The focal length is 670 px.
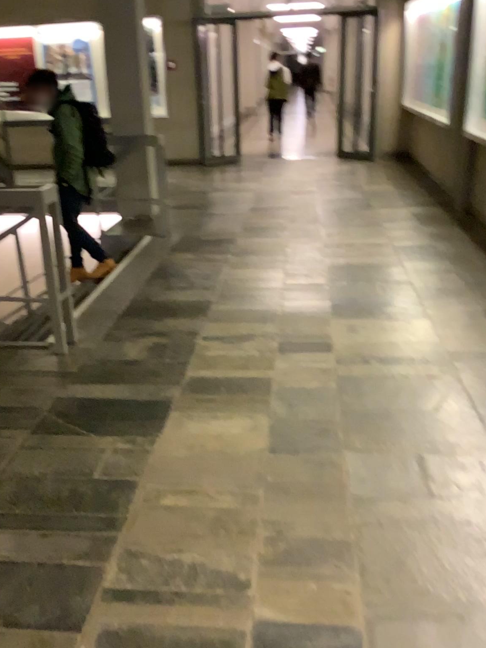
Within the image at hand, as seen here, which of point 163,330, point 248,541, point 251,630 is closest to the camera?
point 251,630

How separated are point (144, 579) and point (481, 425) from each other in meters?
1.62

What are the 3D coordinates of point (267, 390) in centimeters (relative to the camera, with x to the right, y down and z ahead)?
(12, 32, 319)

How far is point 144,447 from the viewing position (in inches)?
107

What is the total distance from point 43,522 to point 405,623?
3.99 ft

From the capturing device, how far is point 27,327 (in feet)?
12.7

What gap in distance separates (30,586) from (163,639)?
475 millimetres

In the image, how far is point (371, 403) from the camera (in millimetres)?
3031

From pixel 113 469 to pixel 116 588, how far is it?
670 mm

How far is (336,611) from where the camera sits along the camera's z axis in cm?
184

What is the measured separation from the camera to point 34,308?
405cm

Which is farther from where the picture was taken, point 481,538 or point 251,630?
point 481,538

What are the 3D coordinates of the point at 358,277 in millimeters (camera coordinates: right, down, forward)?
(820, -331, 4768)

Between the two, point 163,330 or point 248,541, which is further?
point 163,330

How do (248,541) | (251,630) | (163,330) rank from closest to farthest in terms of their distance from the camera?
(251,630), (248,541), (163,330)

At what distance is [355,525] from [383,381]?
116 centimetres

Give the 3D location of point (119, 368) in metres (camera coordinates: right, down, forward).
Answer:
(-0.64, 0.23, 3.44)

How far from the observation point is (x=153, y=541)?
213 cm

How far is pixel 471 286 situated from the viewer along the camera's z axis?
14.8 ft

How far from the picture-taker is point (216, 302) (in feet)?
14.5

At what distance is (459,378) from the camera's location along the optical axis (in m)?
3.26

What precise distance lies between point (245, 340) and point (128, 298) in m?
1.14
